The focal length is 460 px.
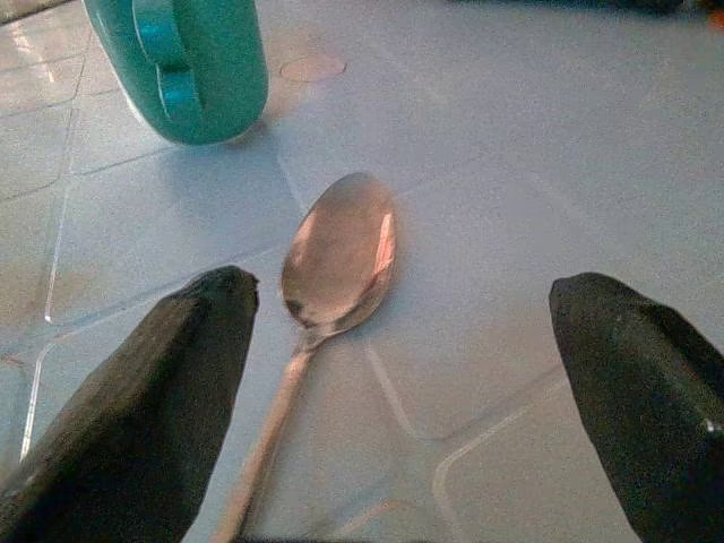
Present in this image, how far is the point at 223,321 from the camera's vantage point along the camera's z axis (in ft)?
0.26

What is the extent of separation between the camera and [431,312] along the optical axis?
0.523ft

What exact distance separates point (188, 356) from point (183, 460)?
1.5 centimetres

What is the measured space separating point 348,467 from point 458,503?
30 millimetres

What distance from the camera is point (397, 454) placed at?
126 mm

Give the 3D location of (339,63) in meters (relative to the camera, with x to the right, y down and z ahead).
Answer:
(-0.016, -0.148, 0.334)

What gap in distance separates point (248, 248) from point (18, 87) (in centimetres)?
31.5

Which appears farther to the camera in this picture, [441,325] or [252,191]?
[252,191]

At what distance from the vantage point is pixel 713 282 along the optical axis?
162 mm

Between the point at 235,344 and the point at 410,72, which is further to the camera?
the point at 410,72

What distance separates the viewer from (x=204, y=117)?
0.21 meters

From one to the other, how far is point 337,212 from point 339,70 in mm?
189

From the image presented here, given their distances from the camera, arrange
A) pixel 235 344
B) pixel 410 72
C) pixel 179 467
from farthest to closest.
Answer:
pixel 410 72 → pixel 235 344 → pixel 179 467

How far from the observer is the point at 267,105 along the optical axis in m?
0.29

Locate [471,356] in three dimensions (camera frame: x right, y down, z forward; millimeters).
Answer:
(35, 30, 146)

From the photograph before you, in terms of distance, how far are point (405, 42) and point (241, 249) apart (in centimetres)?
24.9

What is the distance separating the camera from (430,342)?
0.15m

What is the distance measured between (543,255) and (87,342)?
0.17 m

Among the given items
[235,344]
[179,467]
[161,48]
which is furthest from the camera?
[161,48]

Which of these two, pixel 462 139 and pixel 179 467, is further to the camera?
pixel 462 139

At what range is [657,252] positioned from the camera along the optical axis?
174mm

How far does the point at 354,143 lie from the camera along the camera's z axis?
0.25 meters

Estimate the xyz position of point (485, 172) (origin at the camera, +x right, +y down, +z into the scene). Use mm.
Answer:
(60, -45, 219)
